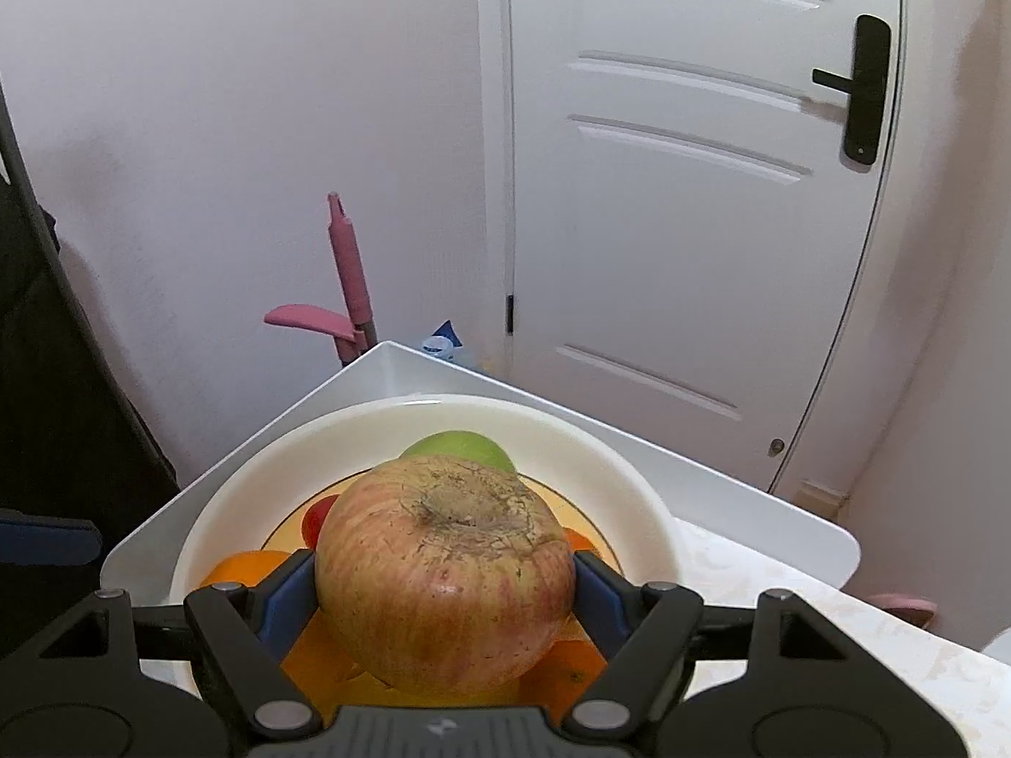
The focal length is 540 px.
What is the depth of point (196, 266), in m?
0.667
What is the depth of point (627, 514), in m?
0.222
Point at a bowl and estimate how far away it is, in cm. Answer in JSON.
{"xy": [350, 440], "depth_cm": 26.3}
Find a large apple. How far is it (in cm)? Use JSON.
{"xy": [442, 565], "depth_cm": 10.9}
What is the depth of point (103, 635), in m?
0.073
